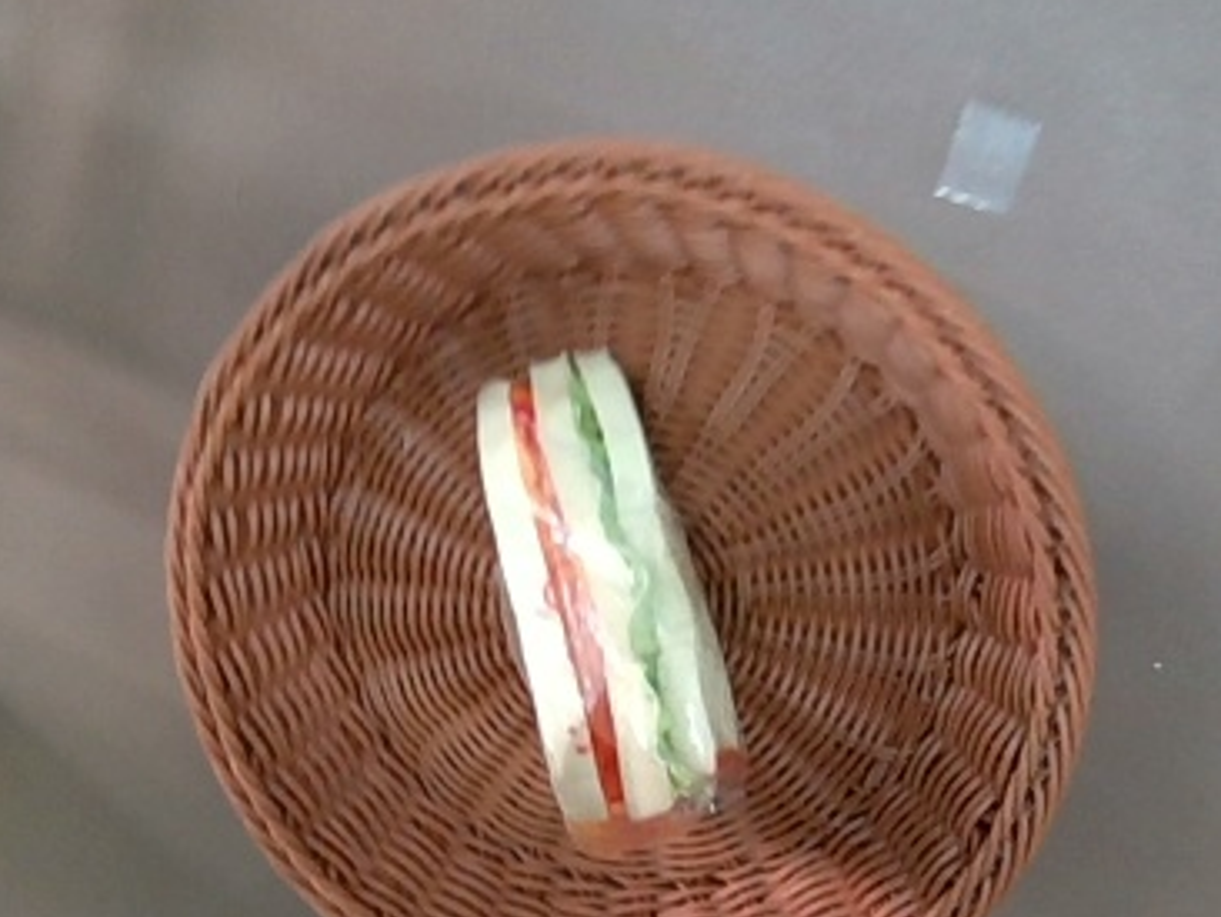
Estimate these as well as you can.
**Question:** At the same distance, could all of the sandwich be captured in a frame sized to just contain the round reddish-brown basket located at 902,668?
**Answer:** yes

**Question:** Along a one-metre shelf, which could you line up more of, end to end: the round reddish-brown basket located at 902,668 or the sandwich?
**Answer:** the sandwich

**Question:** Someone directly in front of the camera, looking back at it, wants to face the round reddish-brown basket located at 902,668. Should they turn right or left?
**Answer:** left

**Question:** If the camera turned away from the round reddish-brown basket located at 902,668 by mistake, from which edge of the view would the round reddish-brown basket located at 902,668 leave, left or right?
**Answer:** right

